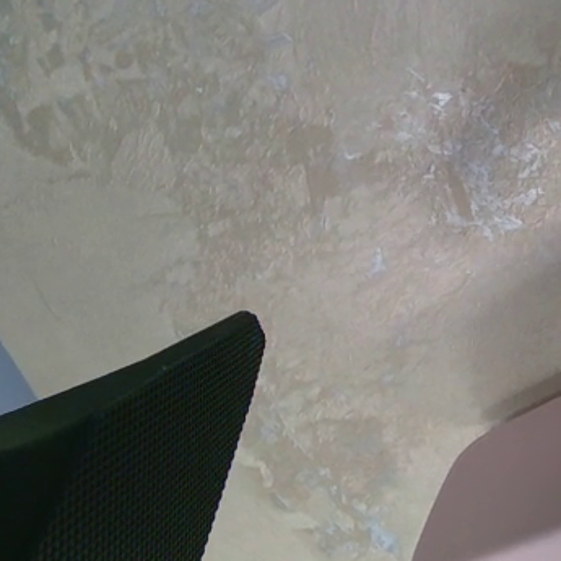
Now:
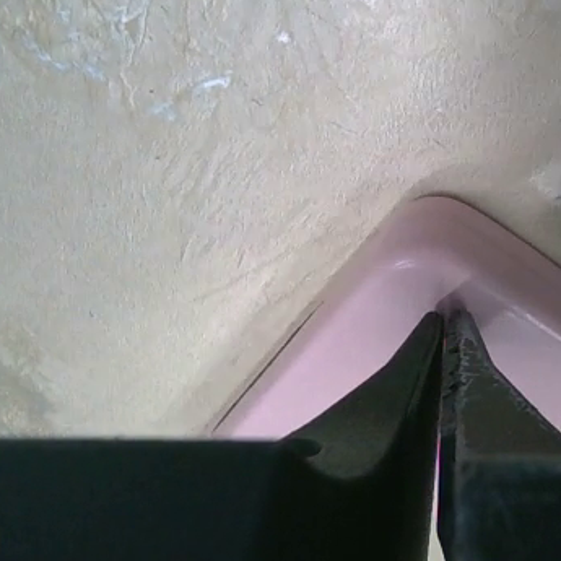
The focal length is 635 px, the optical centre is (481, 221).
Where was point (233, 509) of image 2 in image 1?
on the gripper
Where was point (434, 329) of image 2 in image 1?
on the gripper
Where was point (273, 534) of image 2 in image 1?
on the gripper
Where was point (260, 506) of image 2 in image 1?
on the gripper
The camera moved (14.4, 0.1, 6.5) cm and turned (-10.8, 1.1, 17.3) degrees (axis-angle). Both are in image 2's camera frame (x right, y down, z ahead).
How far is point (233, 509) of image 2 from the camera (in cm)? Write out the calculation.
Match in image 1: it moves with the camera, so can't triangulate
Estimated depth: about 3.1 cm
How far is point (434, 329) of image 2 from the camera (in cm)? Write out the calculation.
Match in image 1: it moves with the camera, so can't triangulate
Estimated depth: about 12.9 cm
